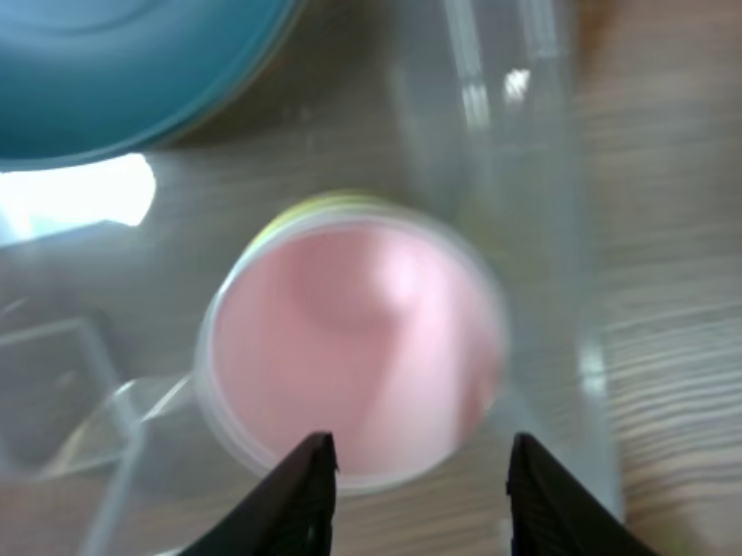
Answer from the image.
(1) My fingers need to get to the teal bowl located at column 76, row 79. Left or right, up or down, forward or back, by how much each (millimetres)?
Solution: 136 to the left, then 57 up, then 138 forward
